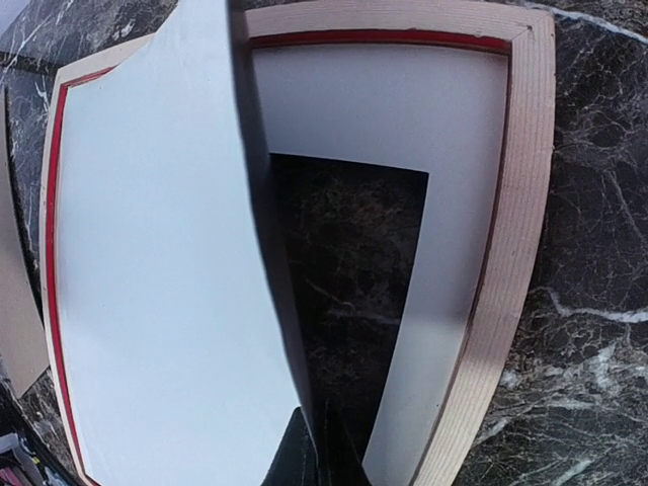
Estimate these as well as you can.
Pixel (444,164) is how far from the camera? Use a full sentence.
The camera sees pixel (444,164) at a depth of 12 centimeters.

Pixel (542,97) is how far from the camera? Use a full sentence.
The camera sees pixel (542,97) at a depth of 9 centimeters.

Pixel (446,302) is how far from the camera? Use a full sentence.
The camera sees pixel (446,302) at a depth of 13 centimeters.

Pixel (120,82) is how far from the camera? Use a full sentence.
The camera sees pixel (120,82) at a depth of 18 centimeters.

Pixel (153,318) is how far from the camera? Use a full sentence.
The camera sees pixel (153,318) at a depth of 19 centimeters.

